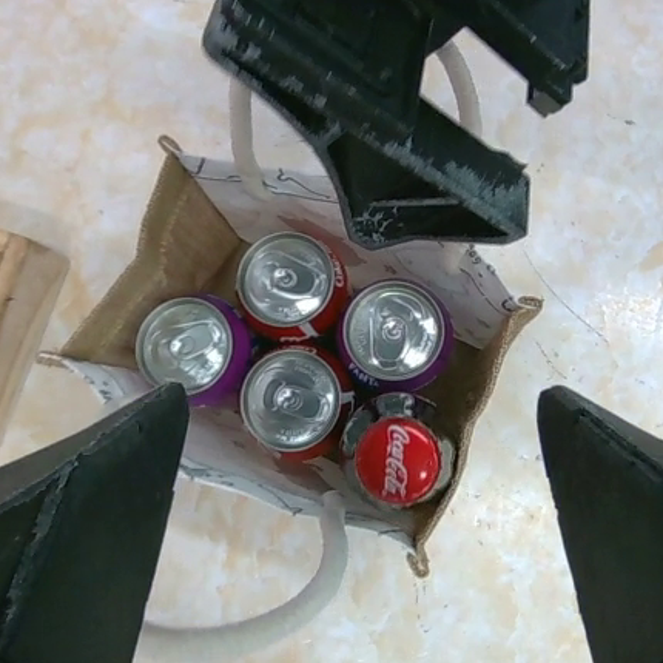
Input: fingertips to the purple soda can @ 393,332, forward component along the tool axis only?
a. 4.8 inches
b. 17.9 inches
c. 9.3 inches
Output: a
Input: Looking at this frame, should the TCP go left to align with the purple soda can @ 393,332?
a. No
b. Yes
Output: a
